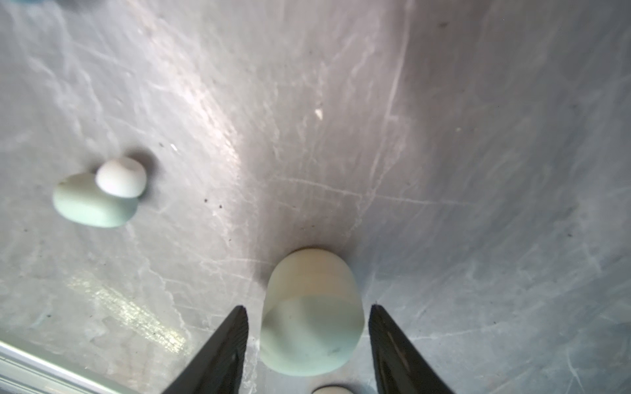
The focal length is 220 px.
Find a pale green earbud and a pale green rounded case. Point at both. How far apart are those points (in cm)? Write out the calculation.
Pale green earbud: at (98, 196), depth ≈ 6.8 cm
Pale green rounded case: at (311, 317), depth ≈ 7.5 cm
Gap in the image plane ≈ 7.6 cm
Depth gap = 7.5 − 6.8 = 0.7 cm
Distance = √(gap in the image plane² + depth gap²) = √(7.6² + 0.7²) = 7.6 cm
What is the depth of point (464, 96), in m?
0.068
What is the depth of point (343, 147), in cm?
7.5
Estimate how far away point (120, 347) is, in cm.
13.2
